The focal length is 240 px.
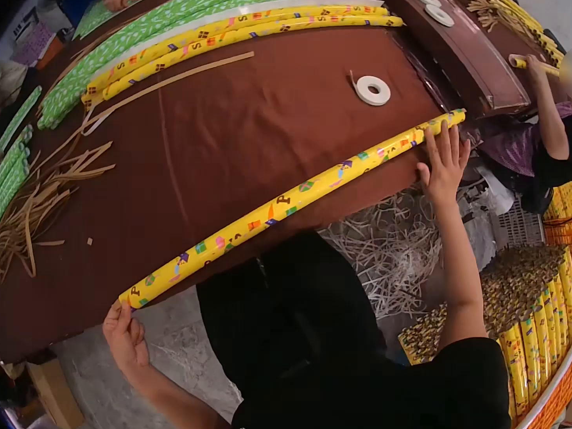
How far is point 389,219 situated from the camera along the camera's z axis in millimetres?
1129

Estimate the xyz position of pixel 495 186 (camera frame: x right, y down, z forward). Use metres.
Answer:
(0.764, -0.114, 0.634)

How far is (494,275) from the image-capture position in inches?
23.05

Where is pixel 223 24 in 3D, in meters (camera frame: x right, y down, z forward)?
(-0.139, -0.371, 0.352)

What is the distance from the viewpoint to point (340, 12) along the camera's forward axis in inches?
15.04

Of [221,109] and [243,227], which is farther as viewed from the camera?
[221,109]

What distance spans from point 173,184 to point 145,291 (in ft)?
0.54

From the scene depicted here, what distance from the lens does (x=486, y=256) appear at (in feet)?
3.60

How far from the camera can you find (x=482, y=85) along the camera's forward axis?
31.7 centimetres

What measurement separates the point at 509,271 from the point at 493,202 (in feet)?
0.88

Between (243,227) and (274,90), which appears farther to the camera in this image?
(274,90)

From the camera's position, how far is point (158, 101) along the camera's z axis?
368 millimetres

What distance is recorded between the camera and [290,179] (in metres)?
0.35

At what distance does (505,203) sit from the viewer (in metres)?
0.63

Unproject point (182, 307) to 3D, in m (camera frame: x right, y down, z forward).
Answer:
(-0.516, 0.442, 1.032)

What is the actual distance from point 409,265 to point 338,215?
2.967 feet

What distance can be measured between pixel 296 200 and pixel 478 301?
1.109 ft

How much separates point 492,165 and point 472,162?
9.5cm

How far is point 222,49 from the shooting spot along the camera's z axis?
395mm

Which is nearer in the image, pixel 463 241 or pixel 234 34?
pixel 463 241

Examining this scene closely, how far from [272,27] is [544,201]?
3.612 feet
